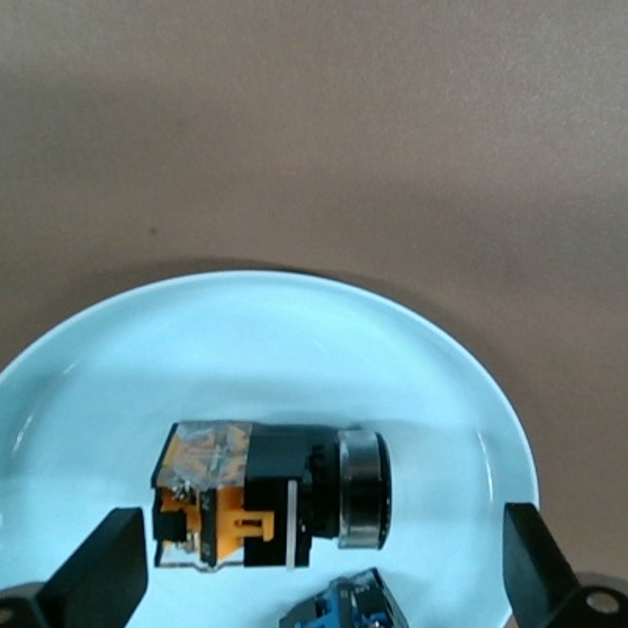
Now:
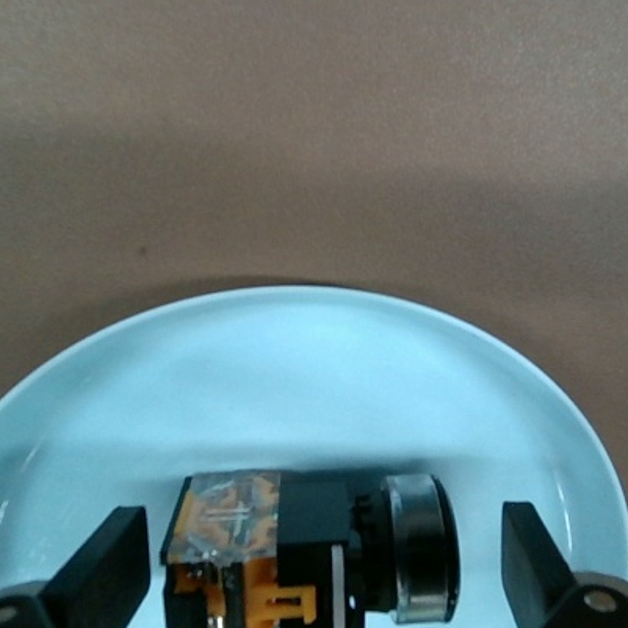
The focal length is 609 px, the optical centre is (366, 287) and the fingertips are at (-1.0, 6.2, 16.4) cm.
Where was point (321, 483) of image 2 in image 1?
[285, 434]
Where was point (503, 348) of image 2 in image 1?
[446, 338]
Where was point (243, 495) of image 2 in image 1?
[220, 440]
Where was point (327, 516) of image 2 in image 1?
[287, 460]
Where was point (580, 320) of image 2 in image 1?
[513, 317]
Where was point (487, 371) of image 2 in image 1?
[431, 355]
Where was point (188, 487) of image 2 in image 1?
[175, 432]
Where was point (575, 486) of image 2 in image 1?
[496, 454]
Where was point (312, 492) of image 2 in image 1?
[277, 441]
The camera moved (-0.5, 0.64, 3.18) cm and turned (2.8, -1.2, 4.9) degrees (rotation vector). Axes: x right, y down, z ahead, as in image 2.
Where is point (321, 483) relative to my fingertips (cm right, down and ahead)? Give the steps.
Same point in image 1: (285, 434)
Lens distortion: small
With the camera's turn undone = (285, 434) rotated by (-2.8, 1.2, -4.9) degrees = (311, 471)
Disparity in y = 471 - 483 = -12 px
Pixels from centre = 471 - 287 = 184 px
Depth = (focal length · move down - pixels from centre · move ahead) / disparity = (609 · 0.64 - 184 · 3.18) / (-12) = (389.76 - 585.12) / (-12) = -195.36 / (-12) = 16.3 cm
Right of the camera = (x - centre x) · depth / focal length = (321 - 366) · 16.3 / 609 = -1.2 cm
Down from the camera = (y - centre y) · depth / focal length = (483 - 287) · 16.3 / 609 = 5.2 cm
From the fingertips = (right, down, depth) - fingertips = (-1.2, 5.2, 16.3) - (-1.0, 6.2, 16.4) = (-0.2, -1.0, -0.1) cm
If I closed now, would that point be between the fingertips? maybe
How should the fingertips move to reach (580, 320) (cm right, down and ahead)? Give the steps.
Same point in image 1: (513, 317)
Lens distortion: small
With the camera's turn undone = (513, 317) rotated by (-2.8, 1.2, -4.9) degrees = (530, 334)
Disparity in x = 530 - 580 = -50 px
Pixels from centre = 530 - 366 = 164 px
Depth = (focal length · move right - pixels from centre · move ahead) / disparity = (609 · (-0.5) - 164 · 3.18) / (-50) = (-304.5 - 521.52) / (-50) = -826.02 / (-50) = 16.5 cm
Right of the camera = (x - centre x) · depth / focal length = (580 - 366) · 16.5 / 609 = 5.8 cm
Down from the camera = (y - centre y) · depth / focal length = (320 - 287) · 16.5 / 609 = 0.9 cm
From the fingertips = (right, down, depth) - fingertips = (5.8, 0.9, 16.5) - (-1.0, 6.2, 16.4) = (6.8, -5.3, 0.1) cm
If I closed now, would that point be between the fingertips? no
